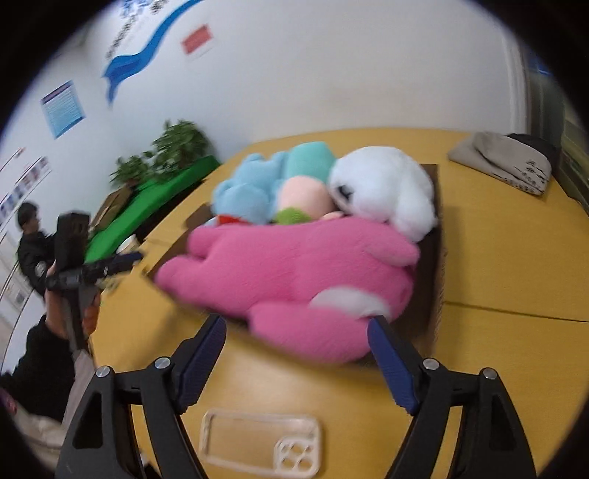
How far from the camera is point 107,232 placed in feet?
3.520

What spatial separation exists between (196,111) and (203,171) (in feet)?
1.361

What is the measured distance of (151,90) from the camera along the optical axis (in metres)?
1.077

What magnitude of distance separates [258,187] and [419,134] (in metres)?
0.660

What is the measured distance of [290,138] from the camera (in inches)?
39.34

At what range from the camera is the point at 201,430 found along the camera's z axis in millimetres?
213

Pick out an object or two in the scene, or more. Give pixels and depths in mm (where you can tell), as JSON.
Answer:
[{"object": "folded grey cloth", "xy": [504, 162]}, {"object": "box", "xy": [434, 258]}, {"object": "clear phone case", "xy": [261, 442]}, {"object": "pink plush", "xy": [295, 269], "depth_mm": 238}, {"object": "white plush", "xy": [383, 188], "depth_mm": 238}, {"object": "person", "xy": [33, 240]}]

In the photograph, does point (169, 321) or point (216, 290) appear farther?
point (169, 321)

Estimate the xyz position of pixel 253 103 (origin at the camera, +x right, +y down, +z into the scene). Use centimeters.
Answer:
(-22.2, -77.4, 96.8)

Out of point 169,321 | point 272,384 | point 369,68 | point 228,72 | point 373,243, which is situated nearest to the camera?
point 373,243

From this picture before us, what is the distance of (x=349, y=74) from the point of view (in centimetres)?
68.8

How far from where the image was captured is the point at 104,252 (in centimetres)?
85.6

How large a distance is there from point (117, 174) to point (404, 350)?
262.2 cm

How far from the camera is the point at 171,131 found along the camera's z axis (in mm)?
1156

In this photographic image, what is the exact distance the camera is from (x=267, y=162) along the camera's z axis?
0.450 metres

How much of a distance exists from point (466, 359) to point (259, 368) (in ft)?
0.854

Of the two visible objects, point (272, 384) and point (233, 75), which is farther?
point (233, 75)

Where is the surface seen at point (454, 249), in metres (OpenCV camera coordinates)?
(0.254, -0.008, 0.300)
